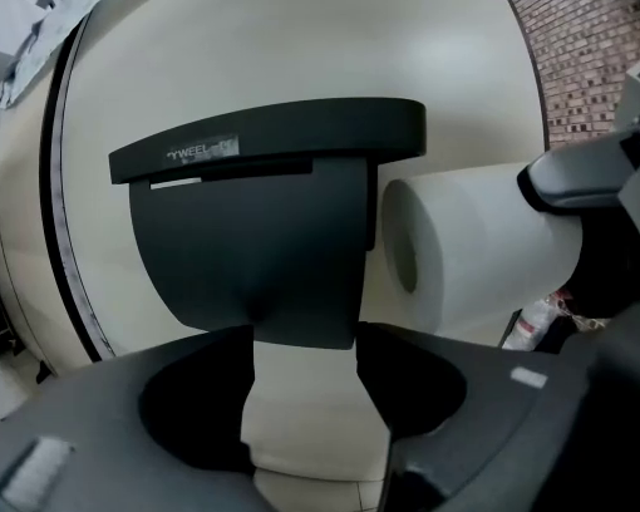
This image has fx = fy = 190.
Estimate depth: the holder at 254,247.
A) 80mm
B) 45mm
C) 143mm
A
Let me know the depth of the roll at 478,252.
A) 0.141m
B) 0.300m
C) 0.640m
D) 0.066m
D
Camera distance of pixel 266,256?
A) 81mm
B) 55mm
A
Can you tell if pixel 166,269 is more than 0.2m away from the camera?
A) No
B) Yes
A
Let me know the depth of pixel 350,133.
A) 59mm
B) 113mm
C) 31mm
A
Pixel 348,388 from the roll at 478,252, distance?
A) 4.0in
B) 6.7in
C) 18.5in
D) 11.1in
D
